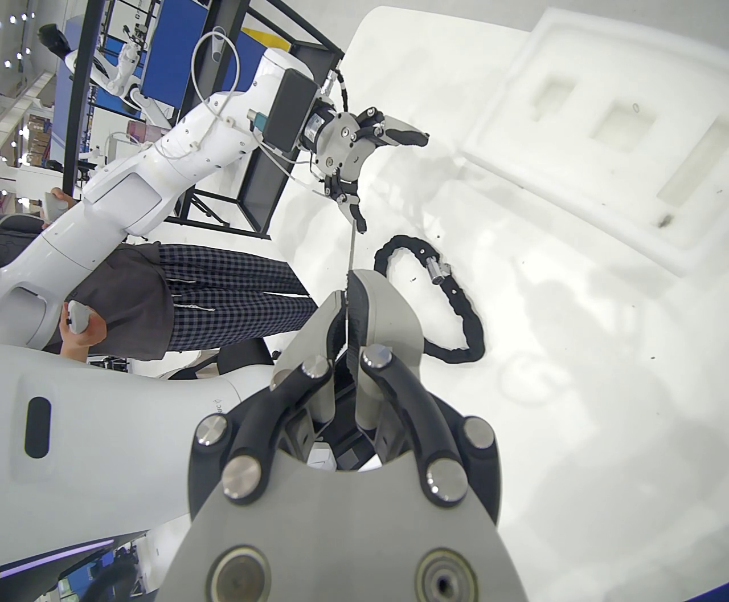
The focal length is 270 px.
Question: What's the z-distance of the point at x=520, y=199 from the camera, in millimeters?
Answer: Estimated at 370mm.

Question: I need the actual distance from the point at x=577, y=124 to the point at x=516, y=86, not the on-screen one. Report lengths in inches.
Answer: Somewhere around 3.8in.

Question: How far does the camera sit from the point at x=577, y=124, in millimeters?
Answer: The depth is 300mm.

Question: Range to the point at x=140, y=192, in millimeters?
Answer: It's about 411mm away.

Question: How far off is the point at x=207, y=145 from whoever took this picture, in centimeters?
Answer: Approximately 38.3cm.

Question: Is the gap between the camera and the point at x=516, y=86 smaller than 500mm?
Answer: Yes

